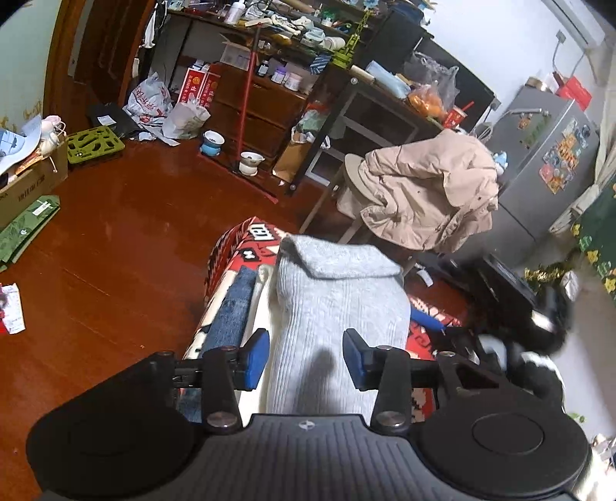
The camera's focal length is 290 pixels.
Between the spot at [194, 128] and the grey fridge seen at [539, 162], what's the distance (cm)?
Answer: 190.0cm
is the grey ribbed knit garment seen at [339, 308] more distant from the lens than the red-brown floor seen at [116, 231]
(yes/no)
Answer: No
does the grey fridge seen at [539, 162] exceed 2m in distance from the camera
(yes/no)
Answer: No
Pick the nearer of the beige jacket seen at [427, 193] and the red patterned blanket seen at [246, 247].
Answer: The red patterned blanket
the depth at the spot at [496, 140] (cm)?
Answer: 139.0cm
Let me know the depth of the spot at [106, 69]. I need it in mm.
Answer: 1109mm
